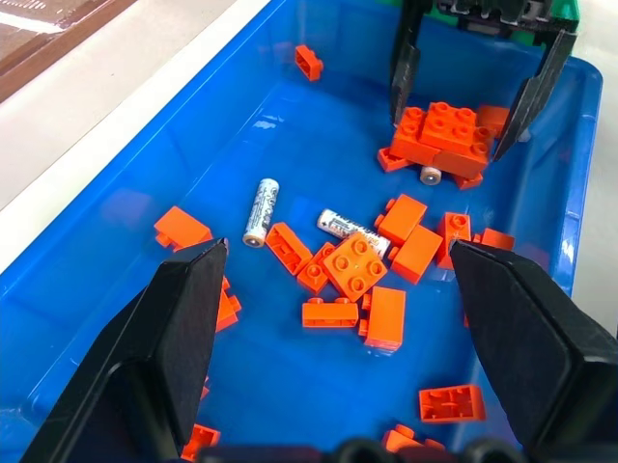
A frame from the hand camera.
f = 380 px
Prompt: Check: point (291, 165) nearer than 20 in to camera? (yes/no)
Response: yes

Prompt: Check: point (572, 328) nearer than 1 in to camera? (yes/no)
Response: no

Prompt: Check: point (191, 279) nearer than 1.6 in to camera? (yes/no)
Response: no

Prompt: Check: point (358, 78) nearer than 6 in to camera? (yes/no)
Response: no

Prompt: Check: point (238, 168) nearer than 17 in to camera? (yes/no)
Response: yes

